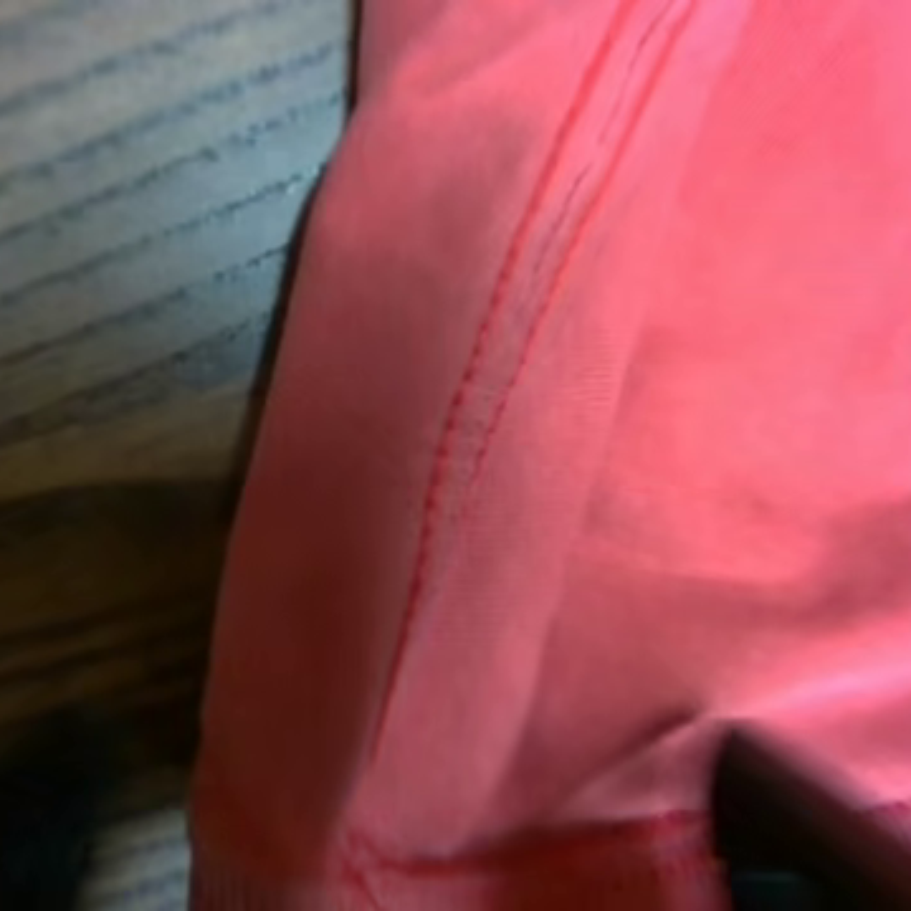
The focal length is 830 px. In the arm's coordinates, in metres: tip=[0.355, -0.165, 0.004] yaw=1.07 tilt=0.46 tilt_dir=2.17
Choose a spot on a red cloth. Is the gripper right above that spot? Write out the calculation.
Red cloth: pixel (737, 446)
Where the gripper would land: (389, 722)
Offset right in the picture ~ 0.049 m
Offset up in the picture ~ 0.035 m
Picture right, in the arm's axes = (cos(yaw), sin(yaw)) = (cos(1.07), sin(1.07)) = (0.480, 0.877)
Picture up, in the arm's axes = (-sin(yaw), cos(yaw)) = (-0.877, 0.480)
Move = offset right * picture right + offset up * picture up = 0.049 * (0.480, 0.877) + 0.035 * (-0.877, 0.480) = (-0.007, 0.060) m
Goal = tip + move = (0.355, -0.165) + (-0.007, 0.060) = (0.348, -0.105) m
Length of the move = sqrt((-0.007)**2 + 0.060**2) = 0.060 m
Lined up (within 0.02 m)? 0.060 >= 0.02, so no
